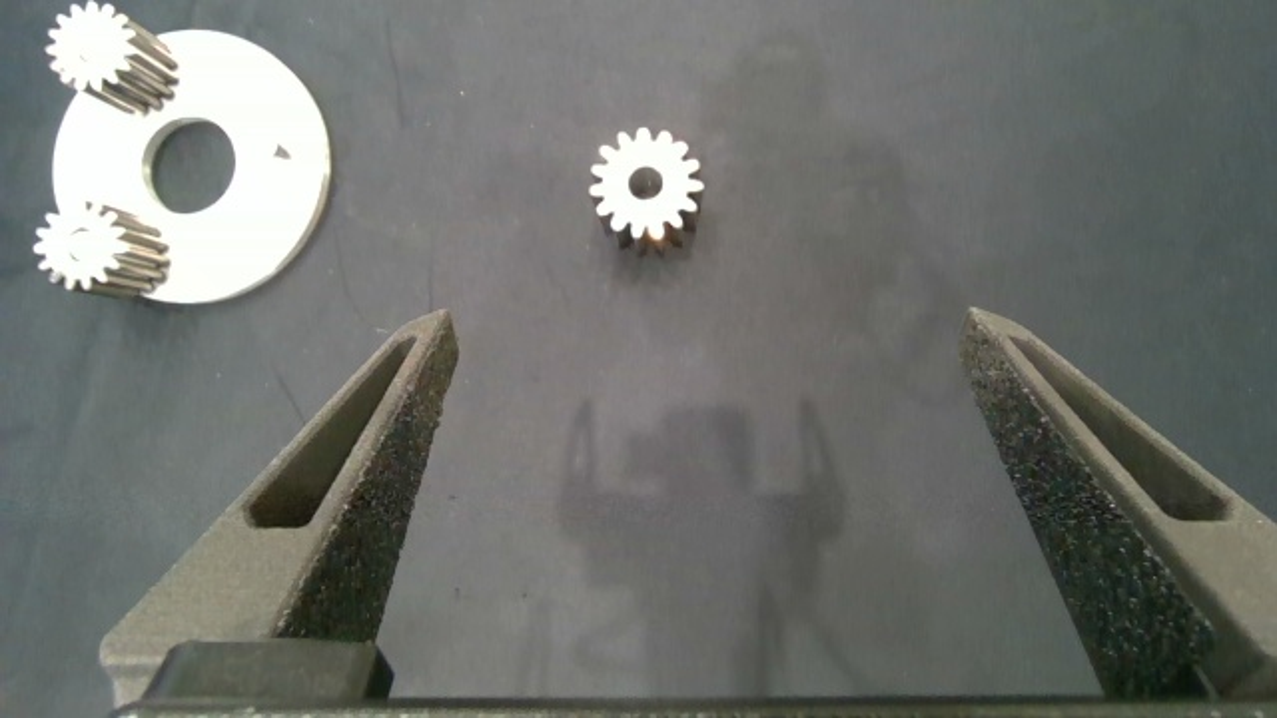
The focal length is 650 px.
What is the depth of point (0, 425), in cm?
32.9
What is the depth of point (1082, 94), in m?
0.309
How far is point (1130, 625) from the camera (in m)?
0.079
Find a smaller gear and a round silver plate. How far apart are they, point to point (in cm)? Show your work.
Smaller gear: at (645, 192), depth ≈ 30.5 cm
Round silver plate: at (232, 242), depth ≈ 32.1 cm
Gap across the image ≈ 20.7 cm
Depth gap = 32.1 - 30.5 = 1.6 cm
Straight-line distance = sqrt(gap across the image^2 + depth gap^2) = sqrt(20.7^2 + 1.6^2) = 20.8 cm
